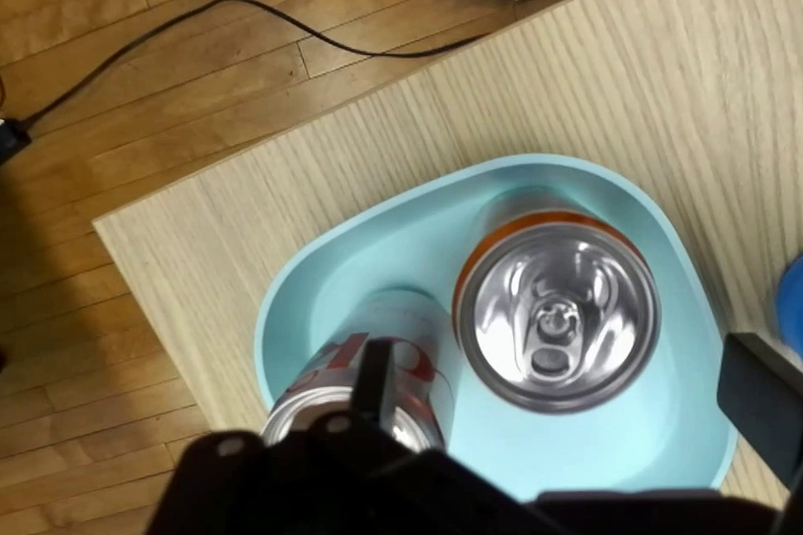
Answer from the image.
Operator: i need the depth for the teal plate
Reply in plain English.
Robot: Depth: 284 mm.
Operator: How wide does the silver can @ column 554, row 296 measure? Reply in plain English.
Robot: Best guess: 55 mm.
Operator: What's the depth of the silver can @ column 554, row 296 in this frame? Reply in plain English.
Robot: Roughly 160 mm.
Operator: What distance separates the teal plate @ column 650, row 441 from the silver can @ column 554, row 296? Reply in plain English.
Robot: Looks like 156 mm.
